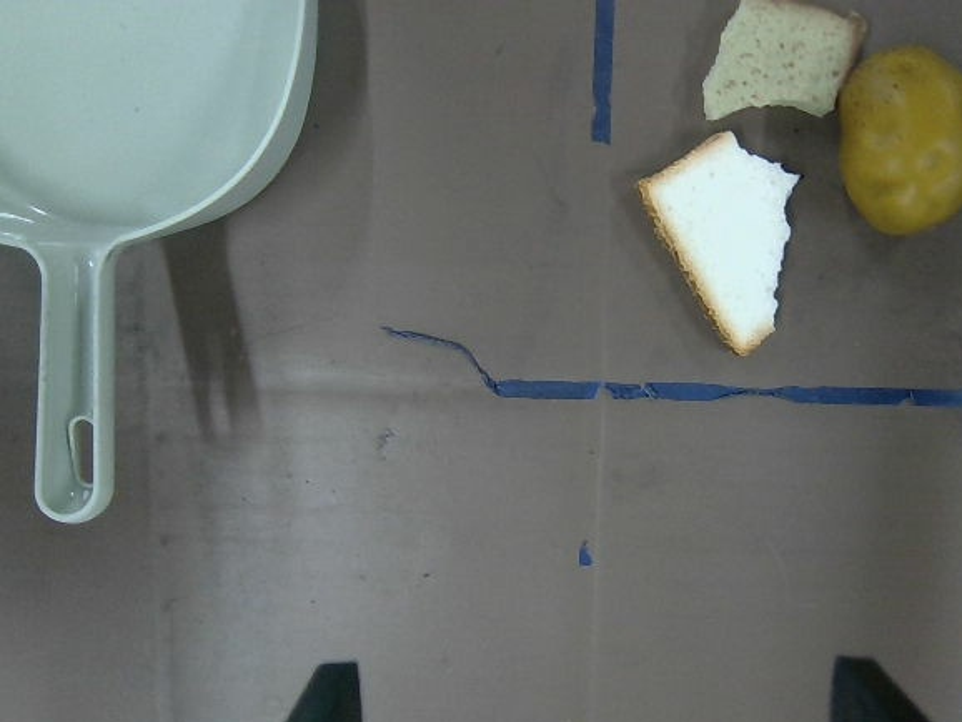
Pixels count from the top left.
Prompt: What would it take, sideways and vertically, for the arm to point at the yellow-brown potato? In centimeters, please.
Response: right by 17.0 cm / up by 15.9 cm

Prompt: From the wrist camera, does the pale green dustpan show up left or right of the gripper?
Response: left

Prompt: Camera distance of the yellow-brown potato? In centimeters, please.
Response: 37.7 cm

